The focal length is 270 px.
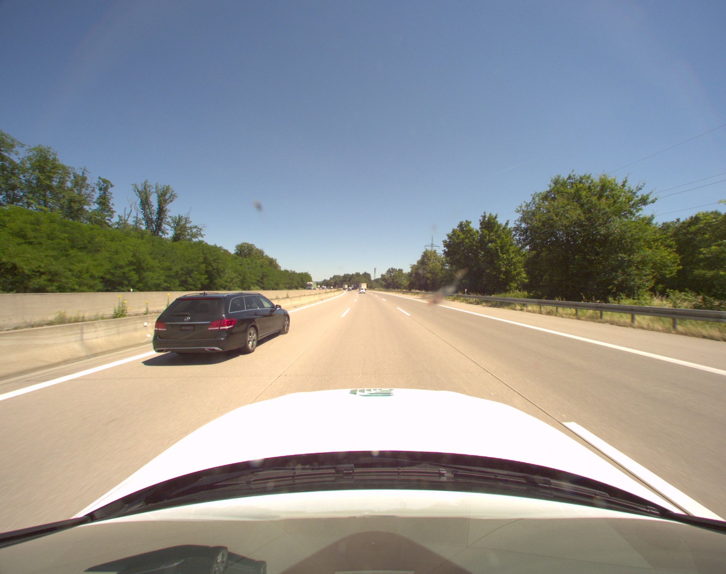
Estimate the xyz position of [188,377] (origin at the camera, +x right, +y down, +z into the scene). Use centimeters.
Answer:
(-294, 149, 446)

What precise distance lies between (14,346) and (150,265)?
126 feet

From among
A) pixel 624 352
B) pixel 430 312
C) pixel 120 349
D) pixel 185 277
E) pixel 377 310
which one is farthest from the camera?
pixel 185 277

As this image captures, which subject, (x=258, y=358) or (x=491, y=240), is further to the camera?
(x=491, y=240)

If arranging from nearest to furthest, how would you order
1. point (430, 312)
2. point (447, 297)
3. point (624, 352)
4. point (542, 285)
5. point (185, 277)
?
point (624, 352)
point (430, 312)
point (542, 285)
point (447, 297)
point (185, 277)

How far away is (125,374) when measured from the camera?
3602mm

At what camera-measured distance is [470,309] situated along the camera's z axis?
17.5 meters

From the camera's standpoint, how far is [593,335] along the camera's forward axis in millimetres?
8014

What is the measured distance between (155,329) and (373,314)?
1253 centimetres

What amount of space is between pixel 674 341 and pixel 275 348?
10.3 metres

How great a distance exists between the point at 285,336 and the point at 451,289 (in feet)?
124

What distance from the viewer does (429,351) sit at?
6.63 metres

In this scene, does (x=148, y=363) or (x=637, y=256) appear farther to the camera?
(x=637, y=256)

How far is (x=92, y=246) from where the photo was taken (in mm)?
32407

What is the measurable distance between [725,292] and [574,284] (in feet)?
24.6

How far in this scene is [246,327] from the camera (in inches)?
257

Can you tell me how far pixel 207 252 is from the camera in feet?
160

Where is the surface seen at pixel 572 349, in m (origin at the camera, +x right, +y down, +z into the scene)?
(4.78, 1.47, 6.36)

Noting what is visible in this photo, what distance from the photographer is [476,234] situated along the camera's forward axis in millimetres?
33057

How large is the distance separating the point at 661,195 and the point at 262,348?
24.9m

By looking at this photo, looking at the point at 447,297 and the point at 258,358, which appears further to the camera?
the point at 447,297

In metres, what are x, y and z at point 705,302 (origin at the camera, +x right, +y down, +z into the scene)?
(13.81, 0.68, 11.13)

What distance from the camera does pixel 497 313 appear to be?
15.1 metres
